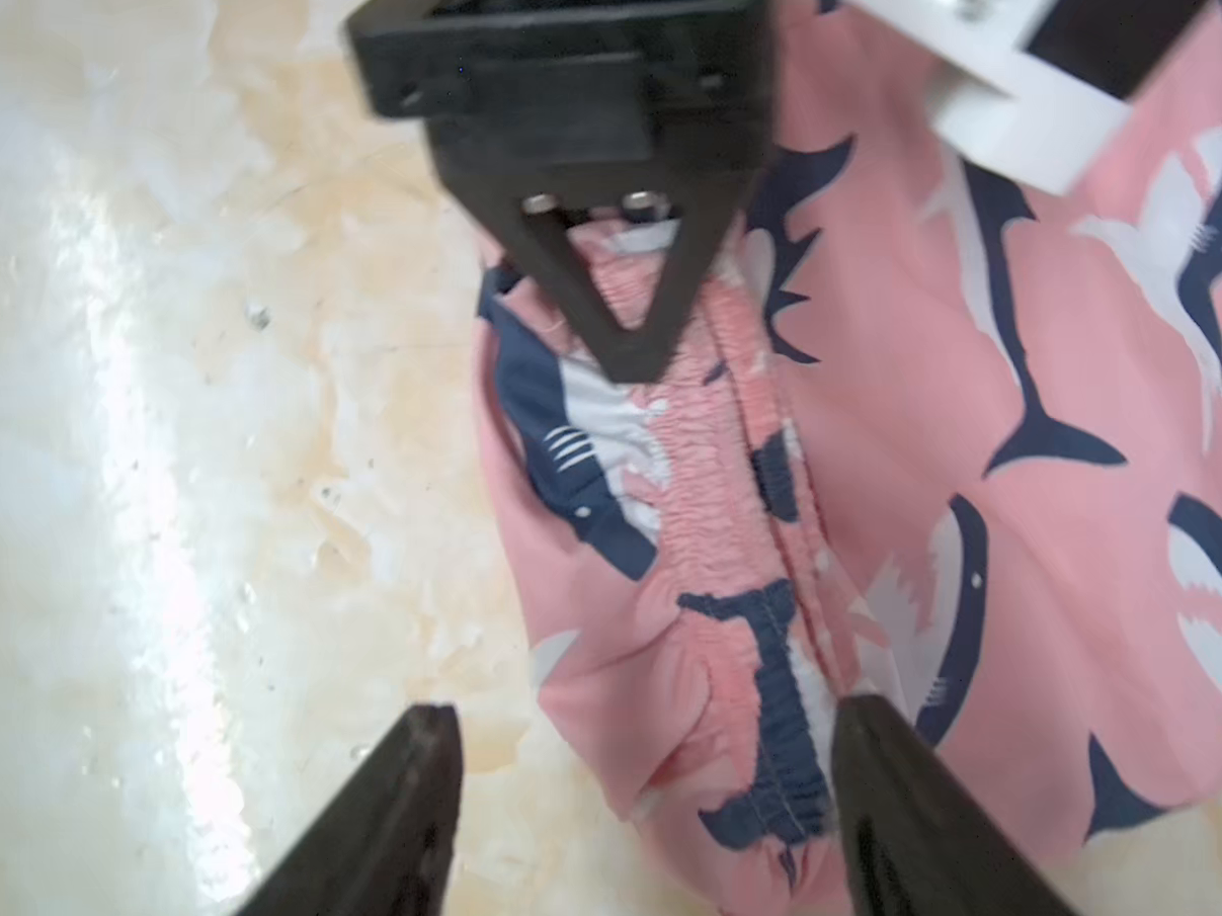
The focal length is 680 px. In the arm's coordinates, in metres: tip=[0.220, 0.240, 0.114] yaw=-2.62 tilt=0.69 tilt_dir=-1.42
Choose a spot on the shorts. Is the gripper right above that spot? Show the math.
Shorts: pixel (1136, 455)
Going straight down, the gripper lands at: (541, 632)
Gap right in the picture ≈ 0.206 m
Gap up in the picture ≈ 0.048 m
Picture right, in the arm's axes = (cos(yaw), sin(yaw)) = (cos(-2.62), sin(-2.62)) = (-0.867, -0.498)
Picture up, in the arm's axes = (-sin(yaw), cos(yaw)) = (0.498, -0.867)
Move = gap right × picture right + gap up × picture up = 0.206 × (-0.867, -0.498) + 0.048 × (0.498, -0.867) = (-0.155, -0.144) m
Target = tip + move = (0.220, 0.240) + (-0.155, -0.144) = (0.065, 0.096) m
Distance to move = √((-0.155)² + (-0.144)²) = 0.212 m
Lined up (within 0.02 m)? 0.212 ≥ 0.02, so no
